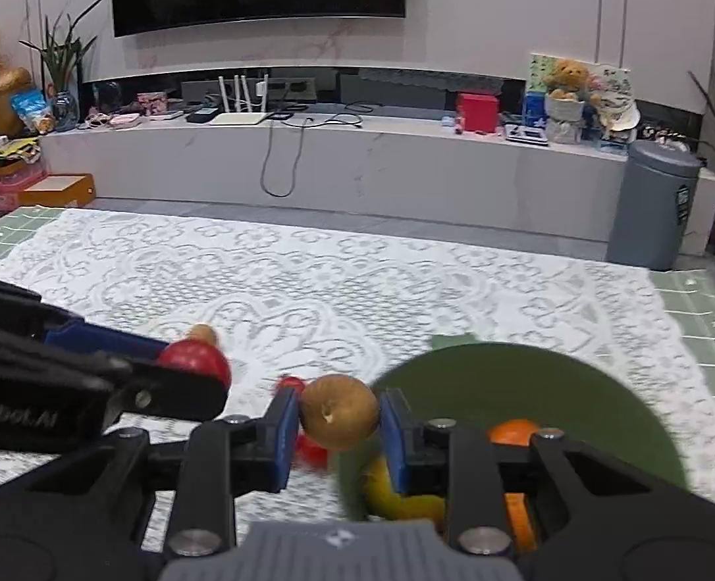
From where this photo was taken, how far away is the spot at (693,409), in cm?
35.9 cm
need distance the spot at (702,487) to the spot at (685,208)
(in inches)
49.7 in
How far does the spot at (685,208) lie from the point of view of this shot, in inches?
48.8 in
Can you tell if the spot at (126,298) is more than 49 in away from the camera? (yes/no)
No
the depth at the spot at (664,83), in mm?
1485 mm
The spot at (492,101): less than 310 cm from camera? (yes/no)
Yes
